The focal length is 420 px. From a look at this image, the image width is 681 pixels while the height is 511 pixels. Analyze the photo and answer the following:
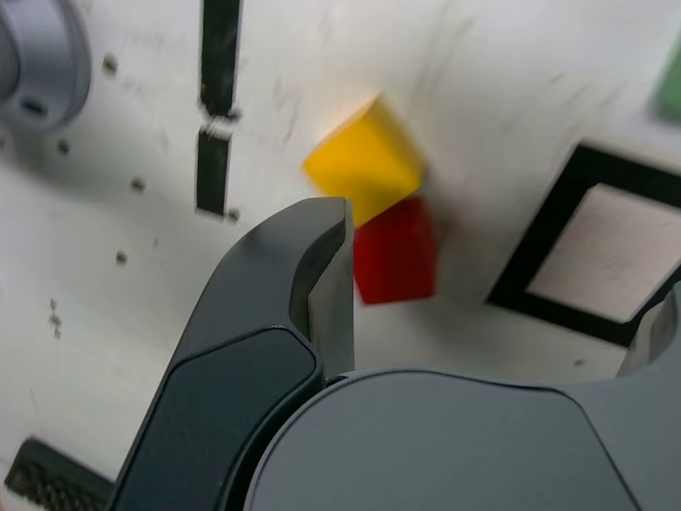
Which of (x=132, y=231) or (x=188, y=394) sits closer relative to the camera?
(x=188, y=394)

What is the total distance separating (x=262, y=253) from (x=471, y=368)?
0.777 feet

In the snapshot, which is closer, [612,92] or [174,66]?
[612,92]

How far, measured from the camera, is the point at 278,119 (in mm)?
223

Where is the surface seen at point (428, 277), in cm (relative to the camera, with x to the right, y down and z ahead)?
(4.2, 1.0, 20.2)

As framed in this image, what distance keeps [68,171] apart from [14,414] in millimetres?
353

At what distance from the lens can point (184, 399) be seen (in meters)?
0.065

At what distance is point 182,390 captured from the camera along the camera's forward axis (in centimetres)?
6.6

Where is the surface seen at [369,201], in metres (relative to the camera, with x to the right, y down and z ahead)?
(0.013, -0.024, 0.191)

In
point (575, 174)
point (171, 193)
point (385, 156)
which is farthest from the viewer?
point (171, 193)

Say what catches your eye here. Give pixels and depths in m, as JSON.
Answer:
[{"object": "red cube", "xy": [395, 251], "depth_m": 0.198}, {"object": "yellow cube", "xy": [365, 169], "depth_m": 0.183}]

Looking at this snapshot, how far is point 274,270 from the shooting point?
87mm

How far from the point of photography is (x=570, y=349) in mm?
262

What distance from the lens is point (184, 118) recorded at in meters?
0.233

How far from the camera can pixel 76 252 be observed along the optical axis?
307mm

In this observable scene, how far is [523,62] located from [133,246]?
26.2cm

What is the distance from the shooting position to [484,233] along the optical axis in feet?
0.766

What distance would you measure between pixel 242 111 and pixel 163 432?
0.638 feet
